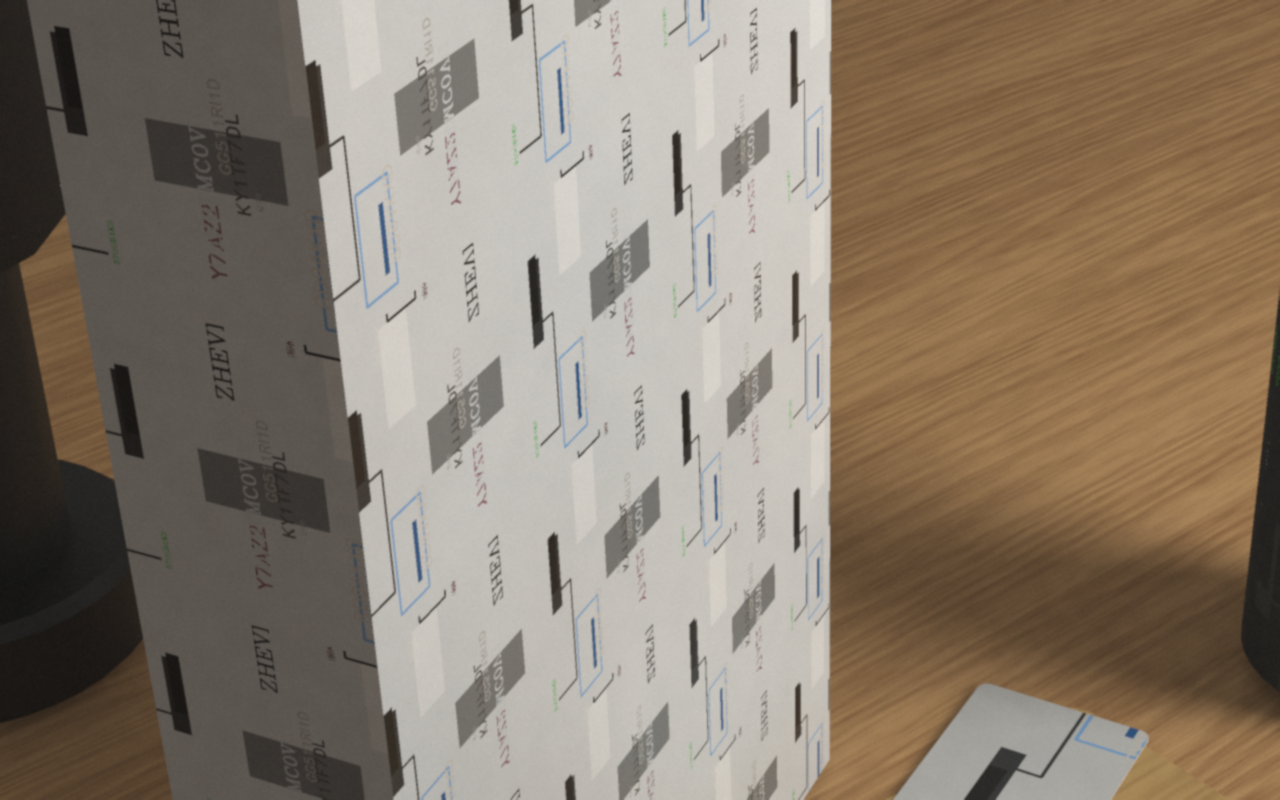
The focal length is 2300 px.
From where the picture was taken, the spot at (483, 323) is about forty-three centimetres away.
The spot at (14, 295) has a depth from the camera of sixty-eight centimetres.
Measured from the camera, the spot at (989, 15) is one hundred nineteen centimetres away.
